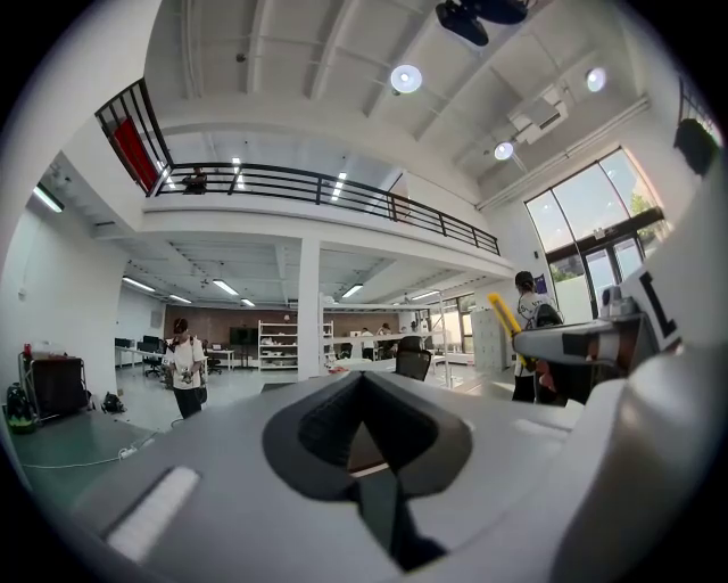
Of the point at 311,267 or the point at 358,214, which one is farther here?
the point at 358,214

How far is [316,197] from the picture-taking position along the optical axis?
89.04 inches

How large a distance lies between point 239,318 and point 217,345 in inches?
50.09

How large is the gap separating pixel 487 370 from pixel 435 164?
233.45 inches

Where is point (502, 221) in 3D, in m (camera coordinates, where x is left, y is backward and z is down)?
(-4.360, -4.202, -2.184)

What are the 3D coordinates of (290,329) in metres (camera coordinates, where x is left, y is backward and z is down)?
(2.485, -5.790, 1.331)

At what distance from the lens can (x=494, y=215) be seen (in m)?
4.435

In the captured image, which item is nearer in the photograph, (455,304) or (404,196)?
(404,196)

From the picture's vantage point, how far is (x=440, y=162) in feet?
12.987

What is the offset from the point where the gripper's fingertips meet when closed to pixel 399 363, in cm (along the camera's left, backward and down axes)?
(-42.1, -166.9, 73.2)

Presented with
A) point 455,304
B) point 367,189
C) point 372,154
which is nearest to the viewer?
point 367,189

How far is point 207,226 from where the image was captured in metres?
1.471

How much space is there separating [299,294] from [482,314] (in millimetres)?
5118

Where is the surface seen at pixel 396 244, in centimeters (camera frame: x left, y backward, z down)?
(-51.2, -238.3, -68.8)

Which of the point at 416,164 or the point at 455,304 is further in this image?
the point at 455,304

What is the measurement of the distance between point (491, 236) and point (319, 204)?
15.989 feet

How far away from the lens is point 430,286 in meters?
4.611

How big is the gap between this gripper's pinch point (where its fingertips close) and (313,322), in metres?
1.710

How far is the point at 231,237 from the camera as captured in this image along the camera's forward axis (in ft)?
5.460

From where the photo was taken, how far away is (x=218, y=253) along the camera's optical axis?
2444 mm

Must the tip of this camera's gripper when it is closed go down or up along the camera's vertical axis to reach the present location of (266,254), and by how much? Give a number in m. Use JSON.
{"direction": "up", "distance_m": 0.693}

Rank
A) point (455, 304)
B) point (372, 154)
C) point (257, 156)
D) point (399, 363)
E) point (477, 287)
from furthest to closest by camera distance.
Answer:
point (455, 304)
point (477, 287)
point (257, 156)
point (372, 154)
point (399, 363)

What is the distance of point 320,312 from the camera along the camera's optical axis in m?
1.850

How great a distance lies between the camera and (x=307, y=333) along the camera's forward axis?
1.681 meters

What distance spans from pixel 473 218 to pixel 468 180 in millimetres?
1433

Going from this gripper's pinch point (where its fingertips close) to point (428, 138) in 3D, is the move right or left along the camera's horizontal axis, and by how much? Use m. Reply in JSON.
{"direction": "right", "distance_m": 1.756}

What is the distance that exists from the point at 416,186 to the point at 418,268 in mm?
1967
